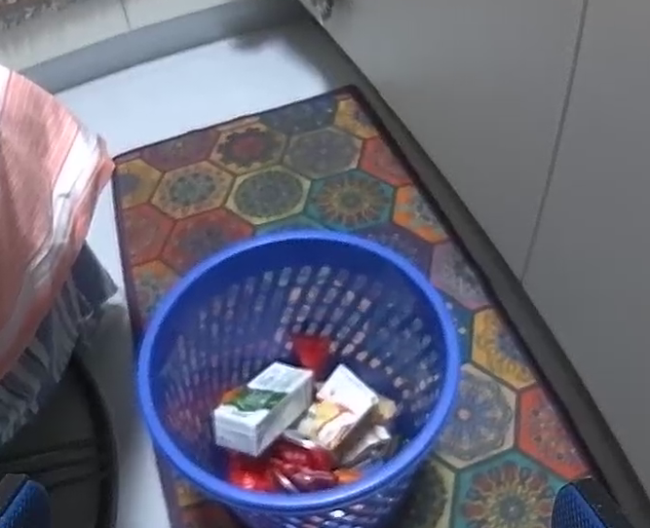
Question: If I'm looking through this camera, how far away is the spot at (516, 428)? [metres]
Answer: Approximately 0.655 m.

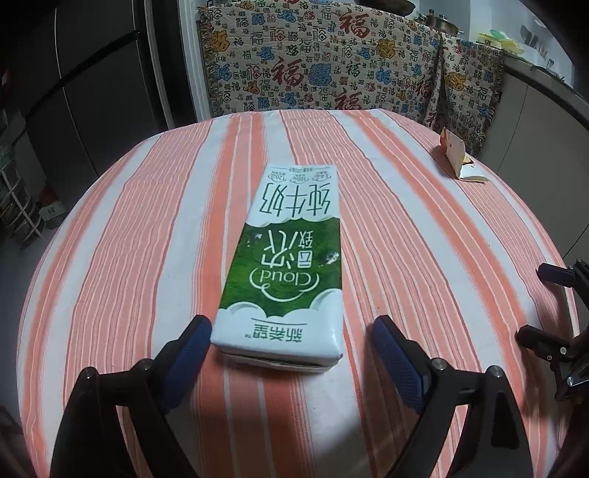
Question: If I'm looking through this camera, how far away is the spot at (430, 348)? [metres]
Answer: Approximately 0.100 m.

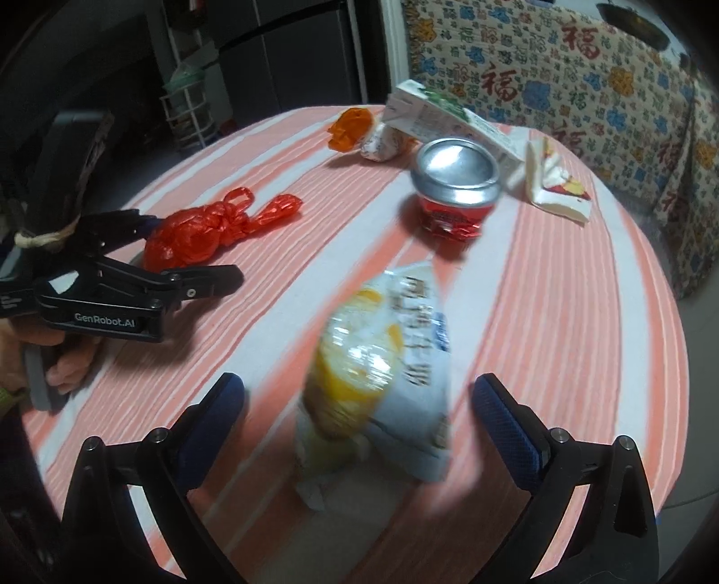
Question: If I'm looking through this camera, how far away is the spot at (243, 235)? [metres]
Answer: Approximately 0.183 m.

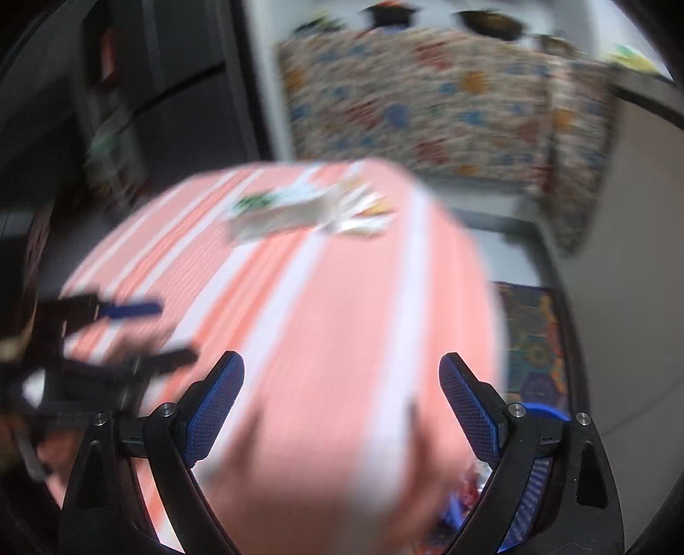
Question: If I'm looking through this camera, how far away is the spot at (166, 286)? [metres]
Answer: Approximately 0.252 m.

